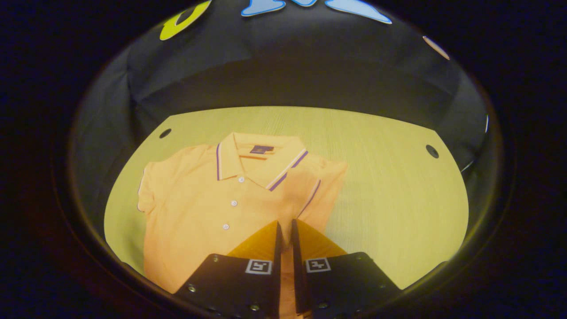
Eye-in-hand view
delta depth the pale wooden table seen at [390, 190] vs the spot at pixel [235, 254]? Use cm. Along the optical axis, the pale wooden table seen at [390, 190] lies beyond the spot at pixel [235, 254] by 11.2 cm.
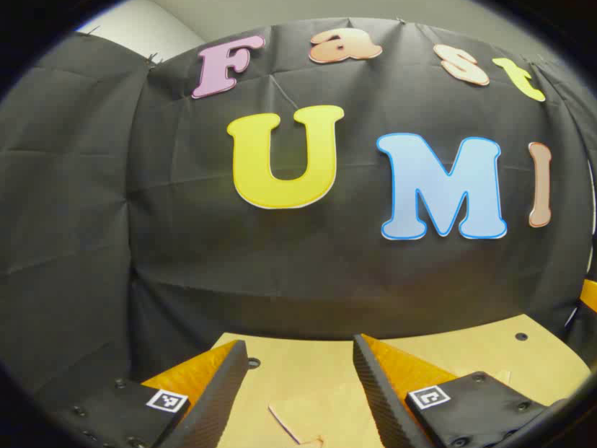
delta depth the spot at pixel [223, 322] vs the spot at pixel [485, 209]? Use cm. Along the optical axis, the spot at pixel [223, 322] lies beyond the spot at pixel [485, 209] by 16.3 cm.
